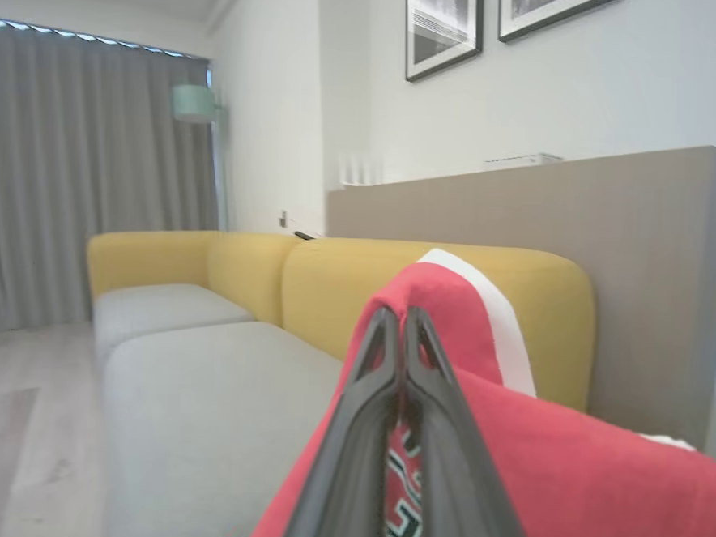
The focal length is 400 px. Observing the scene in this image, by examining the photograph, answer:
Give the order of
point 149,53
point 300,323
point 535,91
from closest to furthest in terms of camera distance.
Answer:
point 535,91, point 300,323, point 149,53

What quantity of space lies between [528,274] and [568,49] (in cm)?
83.9

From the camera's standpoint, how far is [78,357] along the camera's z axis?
2207 millimetres

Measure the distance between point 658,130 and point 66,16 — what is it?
359.0 centimetres

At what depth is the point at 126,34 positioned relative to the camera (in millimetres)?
3048

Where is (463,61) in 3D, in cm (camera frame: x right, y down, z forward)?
(40.3, -78.8, 149.7)

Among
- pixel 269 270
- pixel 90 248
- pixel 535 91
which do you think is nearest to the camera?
pixel 535 91

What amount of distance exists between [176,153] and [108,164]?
47.8cm

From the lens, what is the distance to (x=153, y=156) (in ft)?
10.706

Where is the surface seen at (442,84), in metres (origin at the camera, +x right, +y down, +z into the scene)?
(0.345, -0.743, 1.602)

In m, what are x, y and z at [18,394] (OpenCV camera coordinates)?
(-1.449, 0.538, 1.758)

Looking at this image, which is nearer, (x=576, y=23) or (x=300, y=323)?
(x=576, y=23)

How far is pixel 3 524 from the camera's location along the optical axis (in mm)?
973

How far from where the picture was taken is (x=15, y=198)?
9.286 ft

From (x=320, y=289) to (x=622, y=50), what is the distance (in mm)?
1123

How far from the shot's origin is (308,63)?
1.957m

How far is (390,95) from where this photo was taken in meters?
1.889

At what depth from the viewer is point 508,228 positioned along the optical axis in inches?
41.52

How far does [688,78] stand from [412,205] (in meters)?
0.832

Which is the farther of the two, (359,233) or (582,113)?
(359,233)

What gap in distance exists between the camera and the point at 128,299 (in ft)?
6.646

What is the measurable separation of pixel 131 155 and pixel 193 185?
467 mm

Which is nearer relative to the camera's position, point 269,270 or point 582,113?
point 582,113
